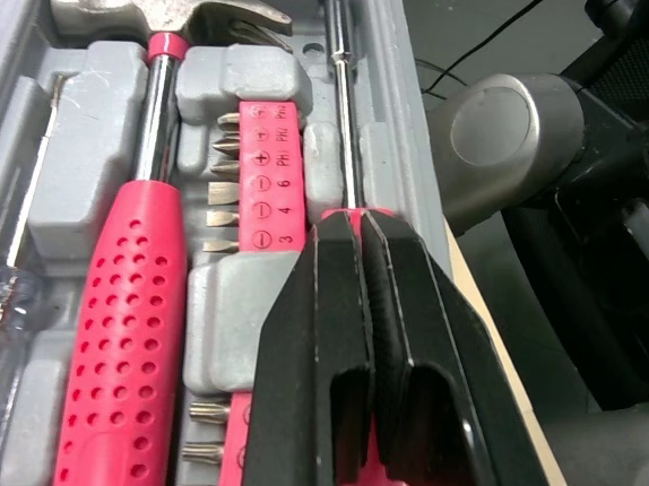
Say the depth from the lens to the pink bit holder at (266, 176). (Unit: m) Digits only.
0.113

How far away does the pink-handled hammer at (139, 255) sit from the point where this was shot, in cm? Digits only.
10.0

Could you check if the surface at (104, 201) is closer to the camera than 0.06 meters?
no

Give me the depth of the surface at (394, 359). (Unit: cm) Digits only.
6.1

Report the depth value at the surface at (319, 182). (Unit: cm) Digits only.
11.5

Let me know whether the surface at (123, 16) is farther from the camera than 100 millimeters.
yes

